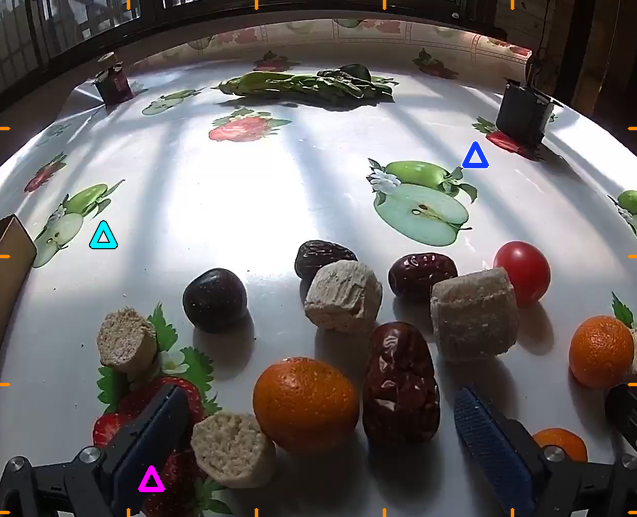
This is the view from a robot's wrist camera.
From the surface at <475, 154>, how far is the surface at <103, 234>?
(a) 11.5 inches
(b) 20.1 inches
(a) 11.5 inches
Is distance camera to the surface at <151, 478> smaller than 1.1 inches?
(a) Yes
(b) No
(b) No
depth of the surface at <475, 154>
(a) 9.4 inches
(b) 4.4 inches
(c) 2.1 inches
(a) 9.4 inches
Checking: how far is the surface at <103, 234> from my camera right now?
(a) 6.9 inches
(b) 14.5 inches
(a) 6.9 inches
